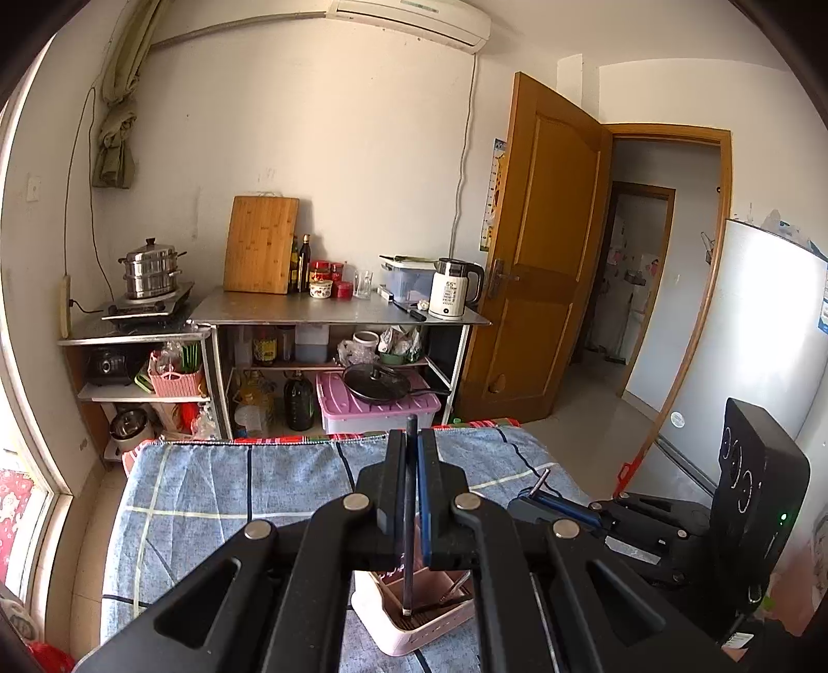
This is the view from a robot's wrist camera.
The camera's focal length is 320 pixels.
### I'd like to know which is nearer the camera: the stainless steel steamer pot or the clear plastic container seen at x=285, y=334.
The stainless steel steamer pot

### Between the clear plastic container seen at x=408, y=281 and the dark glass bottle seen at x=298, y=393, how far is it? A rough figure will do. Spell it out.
Seventy-six centimetres

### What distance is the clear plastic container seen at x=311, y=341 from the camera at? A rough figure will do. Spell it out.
One hundred forty-four centimetres

